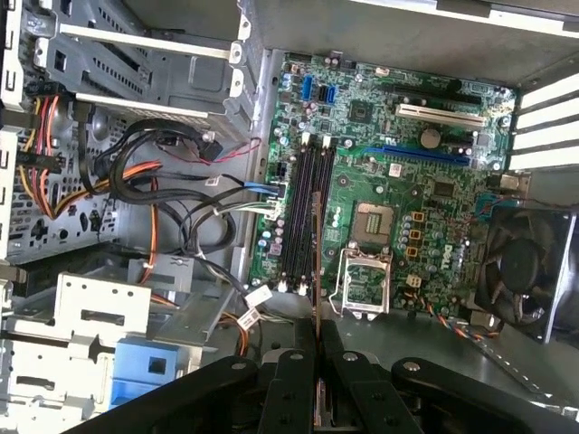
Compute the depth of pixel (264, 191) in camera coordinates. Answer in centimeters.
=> approx. 35 cm
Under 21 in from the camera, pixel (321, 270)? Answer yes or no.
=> yes
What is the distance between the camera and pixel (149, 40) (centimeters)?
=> approx. 22 cm
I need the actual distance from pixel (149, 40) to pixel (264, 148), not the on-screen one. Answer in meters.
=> approx. 0.17 m
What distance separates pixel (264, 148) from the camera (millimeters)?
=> approx. 372 mm
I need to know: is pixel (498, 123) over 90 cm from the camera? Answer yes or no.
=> no
